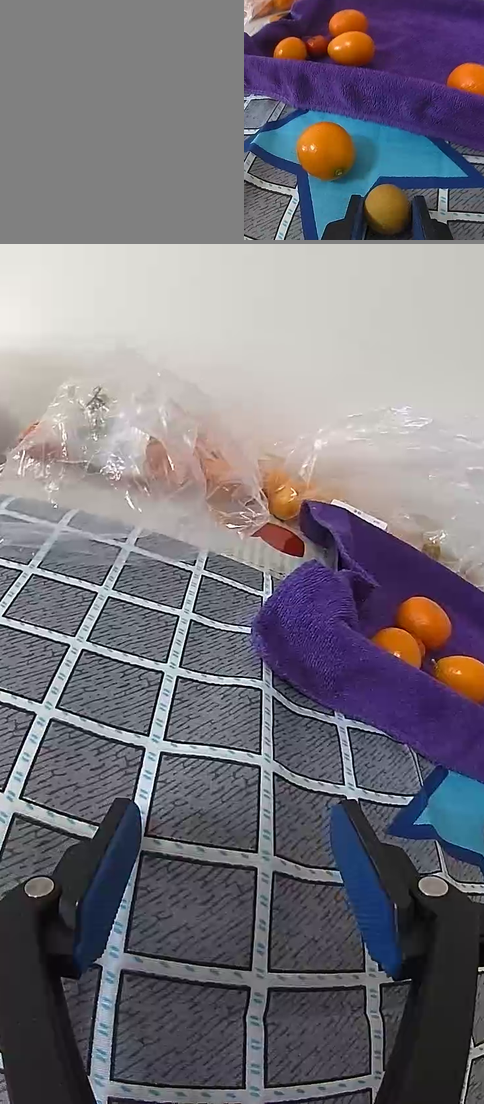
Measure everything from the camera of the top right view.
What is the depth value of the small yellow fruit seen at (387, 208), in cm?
It's 10.9 cm away.
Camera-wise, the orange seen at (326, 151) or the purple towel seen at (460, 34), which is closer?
It looks like the orange is nearer.
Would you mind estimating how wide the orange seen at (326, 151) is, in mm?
I'd estimate 32 mm.
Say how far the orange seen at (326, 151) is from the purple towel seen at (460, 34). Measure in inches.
Around 8.1 in, point to point.
